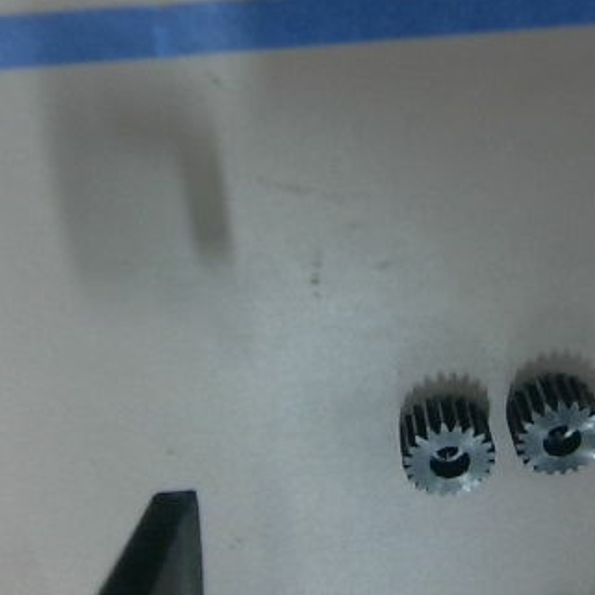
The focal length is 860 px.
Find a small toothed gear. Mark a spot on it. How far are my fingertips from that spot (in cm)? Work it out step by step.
Where the fingertips would meet: at (457, 506), depth: about 16.0 cm
Small toothed gear: at (557, 421), depth: about 19.6 cm
Forward = object depth - fingertip depth = 19.6 - 16.0 = 3.6 cm
Right of the fingertips: about 2.5 cm
Down from the fingertips: about -0.7 cm
Straight-line distance = sqrt(forward^2 + right^2 + down^2) = sqrt(3.6^2 + 2.5^2 + (-0.7)^2) = 4.4 cm
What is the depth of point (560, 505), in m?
0.222
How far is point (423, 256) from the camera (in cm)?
18.7
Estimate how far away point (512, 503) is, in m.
0.220
